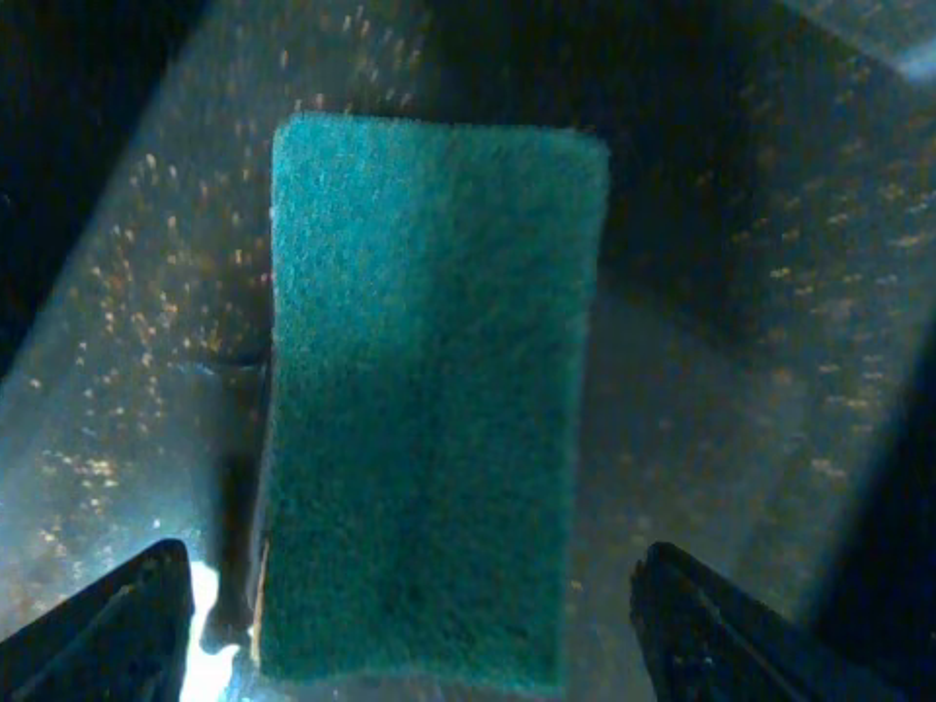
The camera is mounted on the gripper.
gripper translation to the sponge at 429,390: 0 cm right; 2 cm up; 2 cm forward
